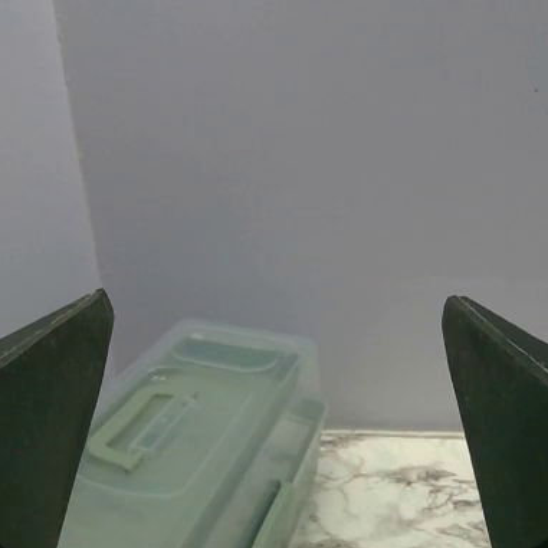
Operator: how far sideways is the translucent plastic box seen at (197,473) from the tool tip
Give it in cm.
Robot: Left 8.3 centimeters.
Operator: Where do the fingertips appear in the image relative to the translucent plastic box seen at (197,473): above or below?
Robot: Above.
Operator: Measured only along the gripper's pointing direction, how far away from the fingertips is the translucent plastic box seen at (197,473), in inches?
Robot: 2.9 inches.
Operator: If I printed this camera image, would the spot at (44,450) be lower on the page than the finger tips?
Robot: Yes.
